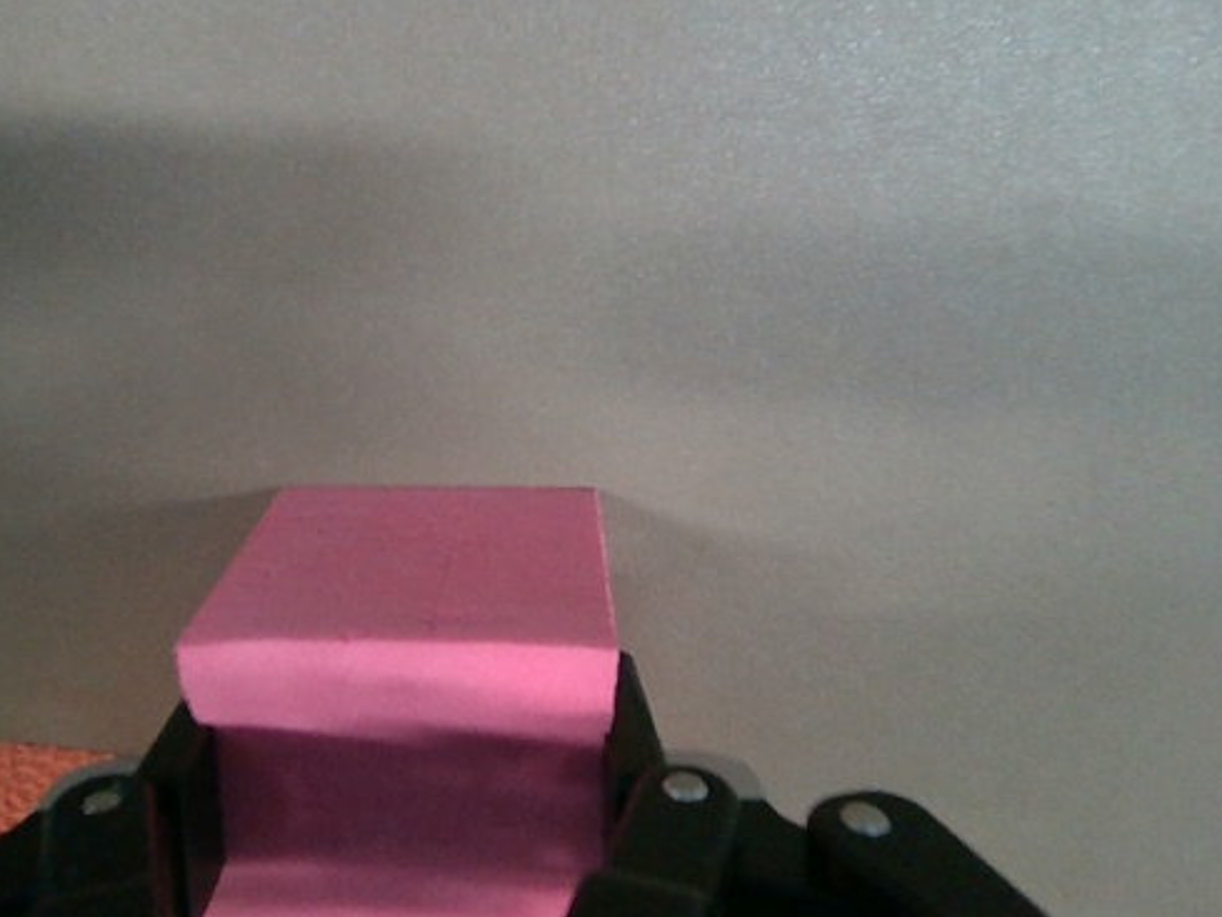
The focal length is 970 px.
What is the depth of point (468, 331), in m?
0.174
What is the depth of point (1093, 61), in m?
0.161
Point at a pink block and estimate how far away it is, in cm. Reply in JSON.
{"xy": [396, 660], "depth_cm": 12.4}
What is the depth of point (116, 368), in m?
0.178
